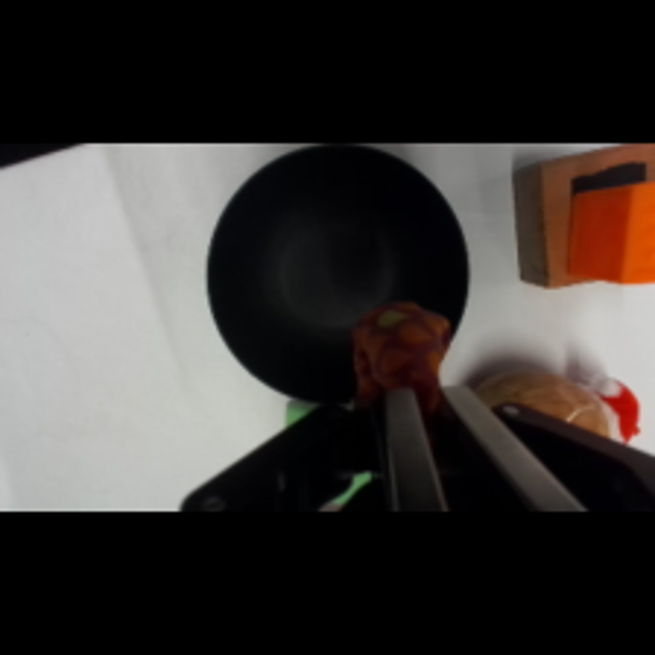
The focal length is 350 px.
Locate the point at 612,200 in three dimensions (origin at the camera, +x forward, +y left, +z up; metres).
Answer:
(0.207, -0.167, 0.078)

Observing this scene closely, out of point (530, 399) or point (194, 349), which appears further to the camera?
point (194, 349)

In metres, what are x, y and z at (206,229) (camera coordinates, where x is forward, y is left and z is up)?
(0.291, 0.101, 0.084)

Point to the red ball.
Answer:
(399, 349)

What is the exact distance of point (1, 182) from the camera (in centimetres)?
28.7

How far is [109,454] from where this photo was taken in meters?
0.339

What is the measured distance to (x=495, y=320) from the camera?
300 millimetres

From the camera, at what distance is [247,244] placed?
0.260 m

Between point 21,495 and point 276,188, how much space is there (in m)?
0.392

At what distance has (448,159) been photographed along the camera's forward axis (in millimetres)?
274

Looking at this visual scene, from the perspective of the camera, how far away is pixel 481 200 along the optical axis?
28.0 centimetres

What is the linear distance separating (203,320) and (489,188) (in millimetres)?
259

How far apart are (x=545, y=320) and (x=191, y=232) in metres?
0.305

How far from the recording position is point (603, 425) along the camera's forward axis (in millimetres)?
249

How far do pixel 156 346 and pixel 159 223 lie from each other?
106 millimetres

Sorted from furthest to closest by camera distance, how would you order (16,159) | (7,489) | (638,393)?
1. (7,489)
2. (638,393)
3. (16,159)

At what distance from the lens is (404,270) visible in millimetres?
286

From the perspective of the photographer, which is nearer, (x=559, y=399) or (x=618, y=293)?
(x=559, y=399)
